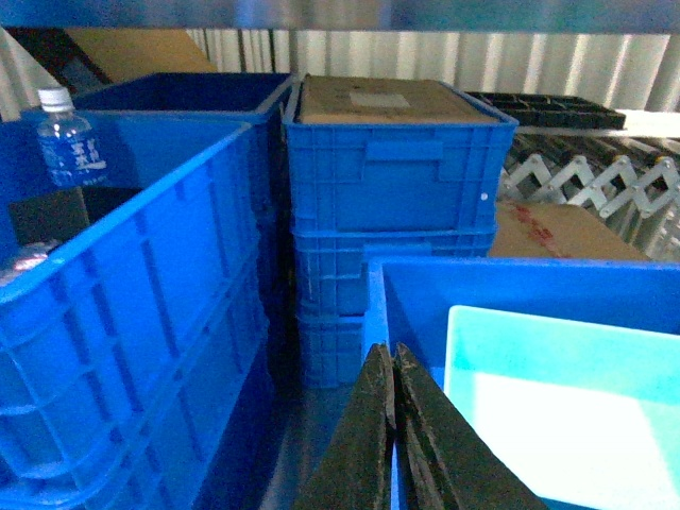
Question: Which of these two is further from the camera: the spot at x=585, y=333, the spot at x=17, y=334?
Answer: spot at x=585, y=333

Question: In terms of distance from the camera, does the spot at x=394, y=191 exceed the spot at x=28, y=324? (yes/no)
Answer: Yes

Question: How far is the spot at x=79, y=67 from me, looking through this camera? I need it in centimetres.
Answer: 97.1

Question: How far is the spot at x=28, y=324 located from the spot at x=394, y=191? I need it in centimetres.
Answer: 47.6

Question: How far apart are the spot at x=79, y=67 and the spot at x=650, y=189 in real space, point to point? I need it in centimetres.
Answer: 143.1

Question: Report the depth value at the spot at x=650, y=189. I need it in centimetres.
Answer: 113.3

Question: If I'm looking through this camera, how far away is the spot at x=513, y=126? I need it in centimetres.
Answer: 59.2

